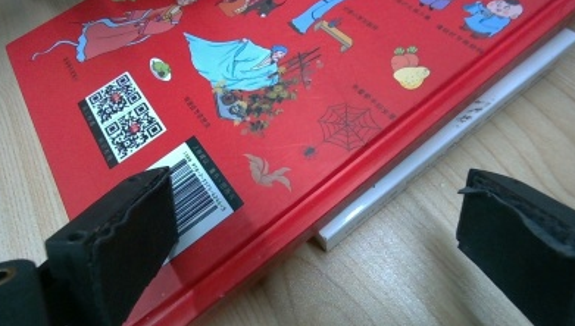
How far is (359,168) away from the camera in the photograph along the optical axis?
3.97 inches

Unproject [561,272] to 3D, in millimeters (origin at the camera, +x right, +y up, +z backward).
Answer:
(51, -20, -59)

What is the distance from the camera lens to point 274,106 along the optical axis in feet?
0.33

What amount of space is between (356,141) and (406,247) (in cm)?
4.7

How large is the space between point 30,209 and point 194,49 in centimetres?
10.7

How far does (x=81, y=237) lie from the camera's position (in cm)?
5.7

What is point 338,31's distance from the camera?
0.419 ft

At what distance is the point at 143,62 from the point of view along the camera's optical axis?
0.14m

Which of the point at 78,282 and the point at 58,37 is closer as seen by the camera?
the point at 78,282

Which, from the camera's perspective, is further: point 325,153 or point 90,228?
point 325,153

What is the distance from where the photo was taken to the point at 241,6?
0.15 meters

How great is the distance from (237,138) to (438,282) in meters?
0.09

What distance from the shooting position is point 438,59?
11.5 centimetres

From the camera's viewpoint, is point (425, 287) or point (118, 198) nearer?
point (118, 198)

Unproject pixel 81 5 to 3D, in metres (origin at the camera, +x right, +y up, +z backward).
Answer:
(-0.110, 0.085, -0.170)

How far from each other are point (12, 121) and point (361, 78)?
0.621 feet

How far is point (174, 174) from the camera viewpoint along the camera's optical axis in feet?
0.33

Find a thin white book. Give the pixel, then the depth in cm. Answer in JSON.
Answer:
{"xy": [449, 129], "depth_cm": 11.5}
